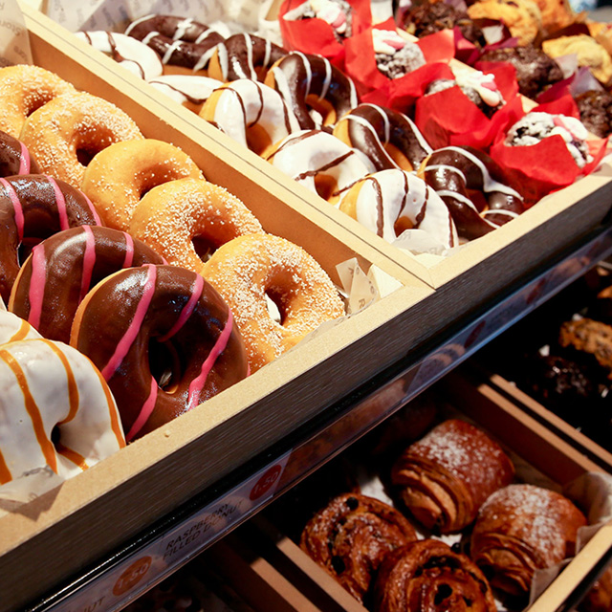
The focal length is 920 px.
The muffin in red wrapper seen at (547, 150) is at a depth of 77.8 cm.
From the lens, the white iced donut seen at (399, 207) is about 68.0 cm away.
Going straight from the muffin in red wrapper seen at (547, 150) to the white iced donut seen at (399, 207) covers 17.6 cm.
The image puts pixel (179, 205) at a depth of 59.2 cm.
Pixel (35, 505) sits 44.3 cm from the camera.
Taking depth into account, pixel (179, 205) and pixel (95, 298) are 11.3 cm apart.
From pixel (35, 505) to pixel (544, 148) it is 52.4 cm.
